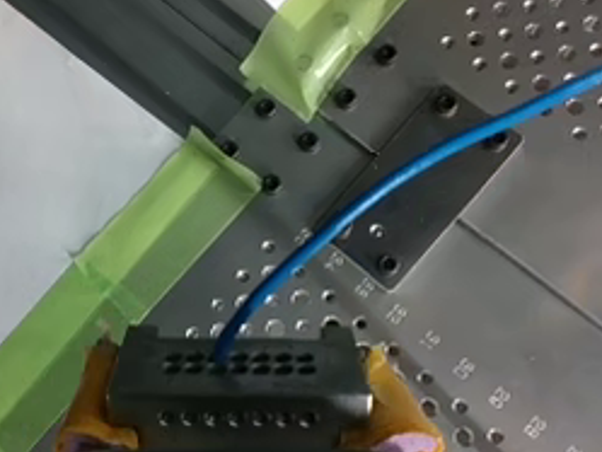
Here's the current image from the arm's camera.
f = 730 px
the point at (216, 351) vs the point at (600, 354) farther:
point at (600, 354)
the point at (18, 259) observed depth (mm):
381
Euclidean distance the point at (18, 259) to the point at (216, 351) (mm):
291
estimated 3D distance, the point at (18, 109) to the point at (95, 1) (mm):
79
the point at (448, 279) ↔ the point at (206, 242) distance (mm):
122
